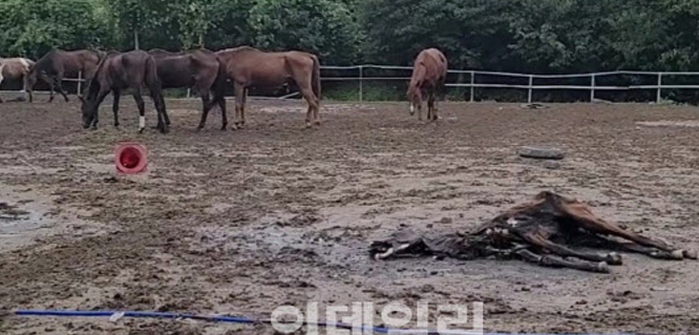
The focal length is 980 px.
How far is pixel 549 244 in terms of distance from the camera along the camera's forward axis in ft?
20.4

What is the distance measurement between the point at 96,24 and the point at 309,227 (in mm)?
25048

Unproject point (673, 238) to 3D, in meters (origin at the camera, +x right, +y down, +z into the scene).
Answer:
(2.28, 0.50, 6.88)

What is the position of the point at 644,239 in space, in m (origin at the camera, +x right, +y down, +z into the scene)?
(1.94, 0.48, 6.42)

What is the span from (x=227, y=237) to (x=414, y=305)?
2.32m

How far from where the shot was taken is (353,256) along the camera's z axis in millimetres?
6436

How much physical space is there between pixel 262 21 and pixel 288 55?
12.3 metres

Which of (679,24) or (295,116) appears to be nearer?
(295,116)

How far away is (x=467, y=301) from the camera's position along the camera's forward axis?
520 centimetres

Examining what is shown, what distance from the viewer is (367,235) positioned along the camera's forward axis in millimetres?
7135

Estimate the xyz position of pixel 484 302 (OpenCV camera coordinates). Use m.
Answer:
(0.71, 0.72, 5.19)

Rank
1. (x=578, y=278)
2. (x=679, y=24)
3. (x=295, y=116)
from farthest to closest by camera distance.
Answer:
(x=679, y=24)
(x=295, y=116)
(x=578, y=278)

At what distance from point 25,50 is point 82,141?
17.4 metres

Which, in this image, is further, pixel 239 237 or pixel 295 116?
pixel 295 116

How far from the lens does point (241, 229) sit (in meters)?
7.41

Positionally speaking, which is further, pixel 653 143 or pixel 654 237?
pixel 653 143

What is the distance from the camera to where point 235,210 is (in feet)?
27.1

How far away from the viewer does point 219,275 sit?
19.3 ft

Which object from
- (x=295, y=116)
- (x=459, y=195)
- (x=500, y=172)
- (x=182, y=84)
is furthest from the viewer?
(x=295, y=116)

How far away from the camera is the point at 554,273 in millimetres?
5871

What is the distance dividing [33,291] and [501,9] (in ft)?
77.6

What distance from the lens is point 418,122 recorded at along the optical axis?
1745cm

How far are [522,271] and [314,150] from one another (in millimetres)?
7032
